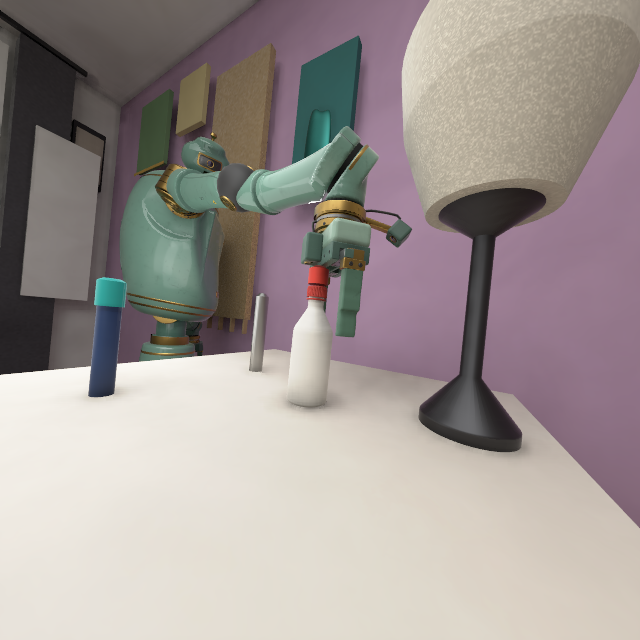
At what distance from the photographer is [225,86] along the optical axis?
1.309 metres

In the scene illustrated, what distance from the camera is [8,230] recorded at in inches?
63.63

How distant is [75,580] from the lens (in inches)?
3.58

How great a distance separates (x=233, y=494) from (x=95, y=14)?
2764 millimetres

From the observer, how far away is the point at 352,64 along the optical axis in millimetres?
930

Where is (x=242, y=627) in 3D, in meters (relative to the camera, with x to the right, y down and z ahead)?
(-0.027, 0.106, 0.082)

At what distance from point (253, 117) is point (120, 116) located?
1980 millimetres

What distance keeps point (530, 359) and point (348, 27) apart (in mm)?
1530

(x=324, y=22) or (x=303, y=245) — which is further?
(x=324, y=22)

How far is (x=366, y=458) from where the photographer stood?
19.3 cm

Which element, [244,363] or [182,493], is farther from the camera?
[244,363]

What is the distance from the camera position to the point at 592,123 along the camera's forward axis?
0.201 m

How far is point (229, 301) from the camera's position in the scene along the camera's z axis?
3.987 ft

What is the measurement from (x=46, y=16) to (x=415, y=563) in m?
3.064

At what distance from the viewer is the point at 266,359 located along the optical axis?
570 mm

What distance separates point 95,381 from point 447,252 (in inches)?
36.69

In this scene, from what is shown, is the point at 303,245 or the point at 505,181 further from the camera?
the point at 303,245

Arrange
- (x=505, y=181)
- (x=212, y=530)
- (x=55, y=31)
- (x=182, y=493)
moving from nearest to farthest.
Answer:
(x=212, y=530) < (x=182, y=493) < (x=505, y=181) < (x=55, y=31)

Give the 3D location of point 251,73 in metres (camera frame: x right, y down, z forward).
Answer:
(-0.348, -1.254, 1.211)

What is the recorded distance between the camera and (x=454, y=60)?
0.215 meters

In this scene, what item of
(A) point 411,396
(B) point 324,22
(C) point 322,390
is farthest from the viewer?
(B) point 324,22

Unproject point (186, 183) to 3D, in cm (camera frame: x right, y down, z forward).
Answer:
(-33.4, -34.2, 59.6)

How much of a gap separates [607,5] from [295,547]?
1.337ft
